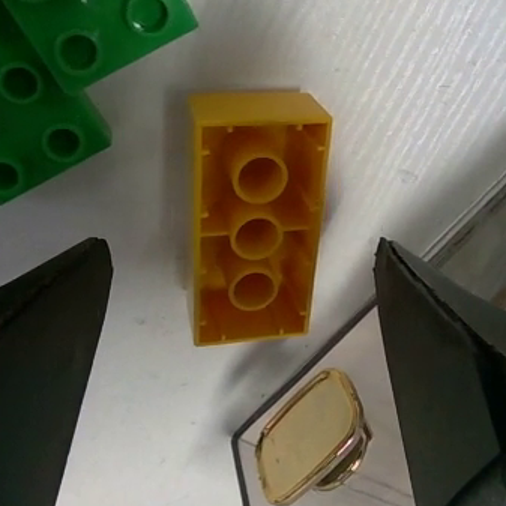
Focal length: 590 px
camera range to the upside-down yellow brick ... 14.2 cm
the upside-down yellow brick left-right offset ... right: 0.4 cm
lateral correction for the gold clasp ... right: 1.8 cm
